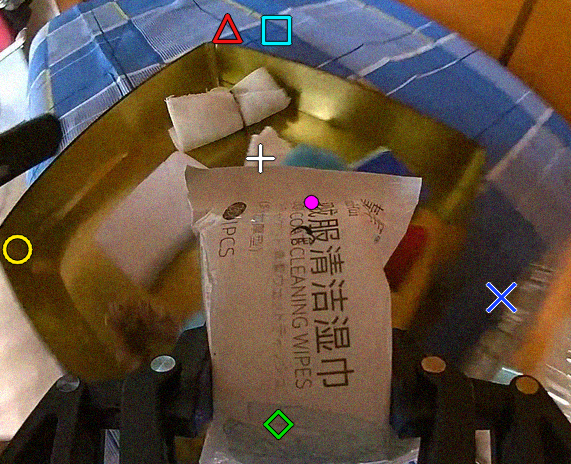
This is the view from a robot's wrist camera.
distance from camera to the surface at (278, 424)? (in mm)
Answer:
79
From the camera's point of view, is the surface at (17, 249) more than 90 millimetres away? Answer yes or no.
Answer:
yes
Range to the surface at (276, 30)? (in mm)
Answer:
366
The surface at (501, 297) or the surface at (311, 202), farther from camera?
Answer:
surface at (501, 297)
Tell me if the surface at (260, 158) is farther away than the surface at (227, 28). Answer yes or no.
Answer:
no
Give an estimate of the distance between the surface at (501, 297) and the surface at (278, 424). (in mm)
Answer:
206
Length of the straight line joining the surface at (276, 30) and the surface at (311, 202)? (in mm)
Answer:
357
